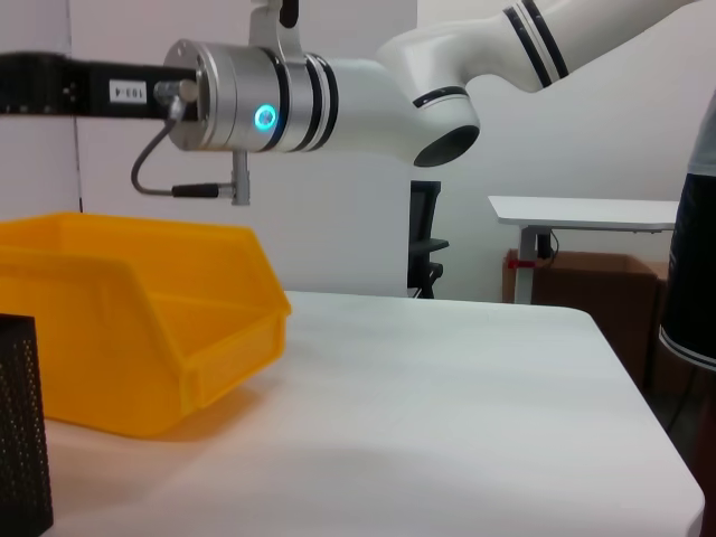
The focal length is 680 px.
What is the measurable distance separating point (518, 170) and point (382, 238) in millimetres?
2134

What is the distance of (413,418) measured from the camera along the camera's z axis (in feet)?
1.551

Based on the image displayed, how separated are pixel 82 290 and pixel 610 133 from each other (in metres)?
2.681

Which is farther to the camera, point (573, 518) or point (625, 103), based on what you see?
point (625, 103)

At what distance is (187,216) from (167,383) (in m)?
0.464

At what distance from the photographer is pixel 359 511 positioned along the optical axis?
0.362 m

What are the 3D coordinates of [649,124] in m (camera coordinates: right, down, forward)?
(1.181, -0.583, 2.722)

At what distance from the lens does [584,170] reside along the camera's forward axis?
9.145ft

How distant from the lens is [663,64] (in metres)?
2.665

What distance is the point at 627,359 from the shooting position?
8.350 ft

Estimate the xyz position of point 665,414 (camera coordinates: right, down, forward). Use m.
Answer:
(1.073, 0.488, 2.349)

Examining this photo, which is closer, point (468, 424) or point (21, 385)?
point (21, 385)

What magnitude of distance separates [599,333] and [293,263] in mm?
363

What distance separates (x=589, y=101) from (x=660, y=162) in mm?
379

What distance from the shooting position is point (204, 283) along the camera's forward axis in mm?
537

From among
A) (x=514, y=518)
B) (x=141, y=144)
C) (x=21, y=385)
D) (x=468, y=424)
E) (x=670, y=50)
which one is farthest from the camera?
(x=670, y=50)

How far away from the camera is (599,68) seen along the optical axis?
8.858ft

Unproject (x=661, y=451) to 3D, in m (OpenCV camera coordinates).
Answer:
(0.197, 0.114, 0.437)

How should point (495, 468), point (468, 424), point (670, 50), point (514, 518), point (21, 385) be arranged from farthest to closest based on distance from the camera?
point (670, 50) > point (468, 424) > point (495, 468) > point (514, 518) > point (21, 385)

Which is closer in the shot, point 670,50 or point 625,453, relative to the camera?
point 625,453

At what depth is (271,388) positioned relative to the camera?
52.1 centimetres

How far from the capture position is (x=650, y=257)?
2861 mm

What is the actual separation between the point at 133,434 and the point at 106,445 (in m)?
0.017
